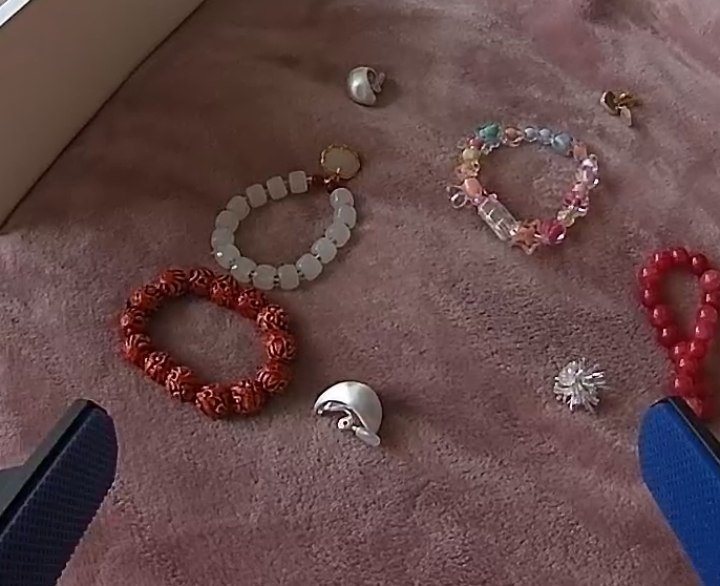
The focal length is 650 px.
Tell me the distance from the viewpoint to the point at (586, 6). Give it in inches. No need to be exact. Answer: Maybe 14 in.
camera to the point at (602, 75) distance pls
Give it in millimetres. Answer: 344 mm from the camera.
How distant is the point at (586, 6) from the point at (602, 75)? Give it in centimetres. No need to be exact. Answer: Best guess: 6 cm.
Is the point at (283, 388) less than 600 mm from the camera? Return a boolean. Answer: True
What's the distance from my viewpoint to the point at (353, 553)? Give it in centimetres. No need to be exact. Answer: The depth is 20 cm.
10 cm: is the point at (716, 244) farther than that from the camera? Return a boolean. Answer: True
